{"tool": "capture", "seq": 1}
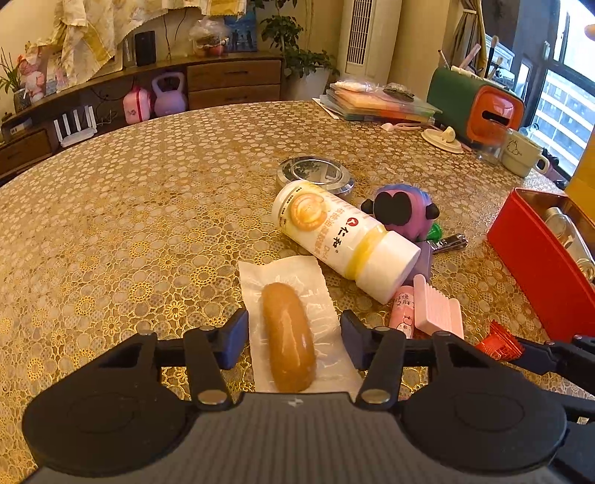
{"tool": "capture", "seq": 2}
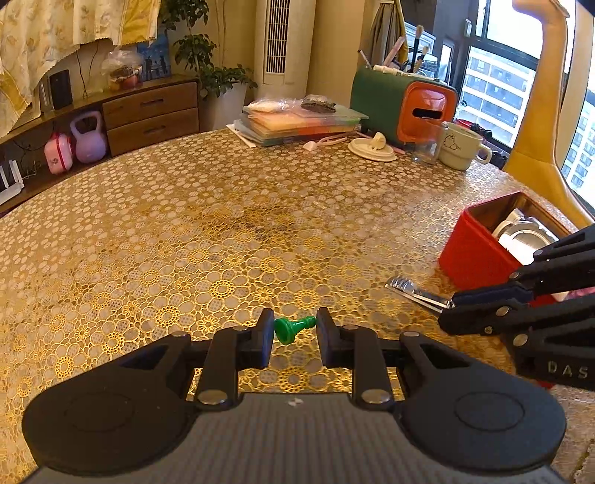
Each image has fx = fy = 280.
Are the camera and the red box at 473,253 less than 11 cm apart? No.
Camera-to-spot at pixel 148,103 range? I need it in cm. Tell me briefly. The spot at pixel 148,103 sits about 110.0 cm away.
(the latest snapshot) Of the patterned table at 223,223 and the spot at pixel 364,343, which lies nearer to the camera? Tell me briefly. The spot at pixel 364,343, it seems.
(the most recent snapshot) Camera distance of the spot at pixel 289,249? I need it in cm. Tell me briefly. Maybe 25.5 cm.
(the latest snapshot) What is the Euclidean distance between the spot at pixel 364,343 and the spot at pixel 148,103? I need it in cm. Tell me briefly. Roughly 145.7 cm in a straight line.
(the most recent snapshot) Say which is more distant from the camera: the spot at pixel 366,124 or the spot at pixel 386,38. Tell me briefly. The spot at pixel 386,38, by depth.
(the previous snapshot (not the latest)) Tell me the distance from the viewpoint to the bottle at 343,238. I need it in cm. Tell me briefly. Looks like 17.0 cm.
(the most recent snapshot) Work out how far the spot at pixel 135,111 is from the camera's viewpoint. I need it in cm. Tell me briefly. Somewhere near 108.1 cm.
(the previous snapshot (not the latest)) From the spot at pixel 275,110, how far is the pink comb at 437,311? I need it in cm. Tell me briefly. That's roughly 44.5 cm.
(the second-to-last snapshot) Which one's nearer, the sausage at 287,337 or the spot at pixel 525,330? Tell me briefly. It looks like the sausage at 287,337 is nearer.
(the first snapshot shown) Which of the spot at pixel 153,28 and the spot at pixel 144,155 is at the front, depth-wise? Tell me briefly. The spot at pixel 144,155 sits closer.
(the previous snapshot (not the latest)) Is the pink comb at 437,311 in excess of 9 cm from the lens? Yes.
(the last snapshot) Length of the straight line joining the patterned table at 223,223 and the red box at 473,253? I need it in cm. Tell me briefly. That's roughly 24.0 cm.
